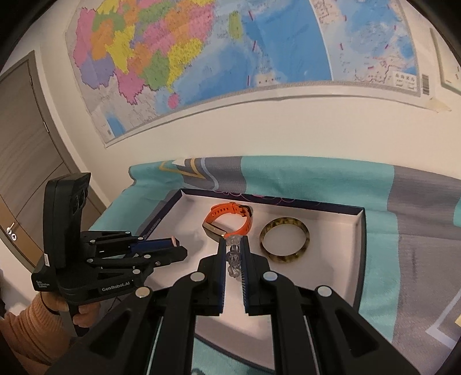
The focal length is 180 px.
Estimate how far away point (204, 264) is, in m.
0.09
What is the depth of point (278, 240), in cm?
20.9
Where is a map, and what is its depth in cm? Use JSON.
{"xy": [146, 60], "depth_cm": 23.7}
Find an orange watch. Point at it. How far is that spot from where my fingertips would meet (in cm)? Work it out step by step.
Where the fingertips would meet: pixel (233, 248), depth ≈ 12.9 cm
Orange watch: pixel (213, 232), depth ≈ 22.1 cm
Forward = object depth − fingertip depth = 22.1 − 12.9 = 9.2 cm
Right of the fingertips ≈ -2.4 cm
Down from the fingertips ≈ 0.5 cm
Total distance = √(forward² + right² + down²) = √(9.2² + (-2.4)² + 0.5²) = 9.5 cm
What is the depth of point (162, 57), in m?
0.22
